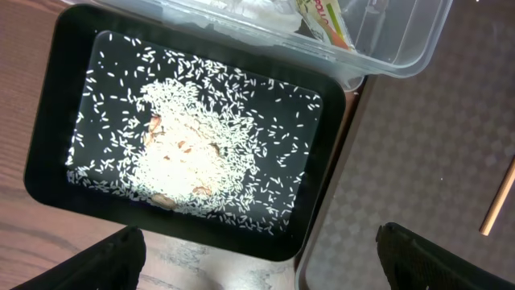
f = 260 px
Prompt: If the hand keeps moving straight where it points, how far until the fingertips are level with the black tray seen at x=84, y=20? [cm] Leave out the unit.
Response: 19.9

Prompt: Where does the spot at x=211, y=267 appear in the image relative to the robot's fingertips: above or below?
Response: below

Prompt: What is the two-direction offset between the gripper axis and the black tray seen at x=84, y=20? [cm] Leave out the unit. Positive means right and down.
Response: [-16.4, -7.1]

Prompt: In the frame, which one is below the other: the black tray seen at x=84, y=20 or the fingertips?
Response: the fingertips

